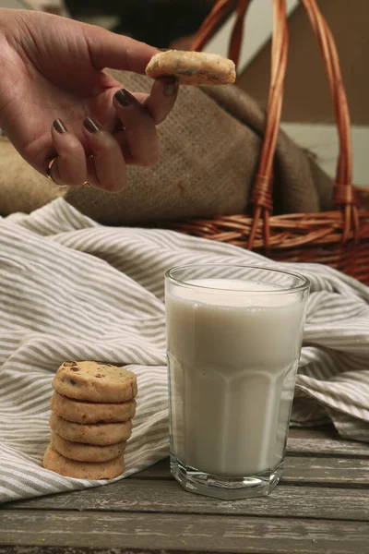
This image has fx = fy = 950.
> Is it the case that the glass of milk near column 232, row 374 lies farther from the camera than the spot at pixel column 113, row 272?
no
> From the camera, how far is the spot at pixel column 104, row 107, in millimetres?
671 mm
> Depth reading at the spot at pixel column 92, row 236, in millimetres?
740 mm
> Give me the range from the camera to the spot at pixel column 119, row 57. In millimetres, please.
629 mm
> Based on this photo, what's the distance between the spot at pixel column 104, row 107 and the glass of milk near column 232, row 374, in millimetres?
235 mm
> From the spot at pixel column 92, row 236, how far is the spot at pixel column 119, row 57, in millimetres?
161 mm
